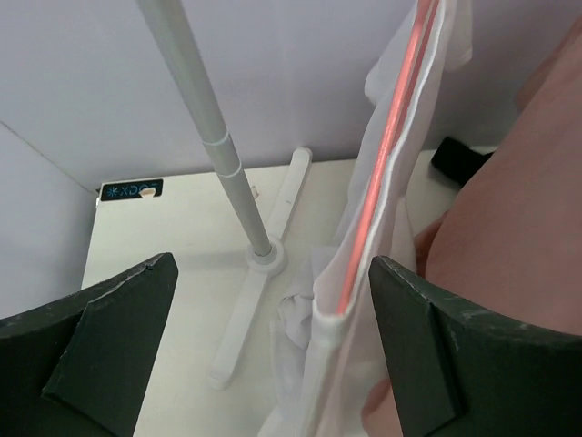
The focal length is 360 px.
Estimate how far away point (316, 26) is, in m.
0.383
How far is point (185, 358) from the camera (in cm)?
48.9
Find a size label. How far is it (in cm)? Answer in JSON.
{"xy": [122, 190], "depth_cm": 61.5}
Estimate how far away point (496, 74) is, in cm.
45.8
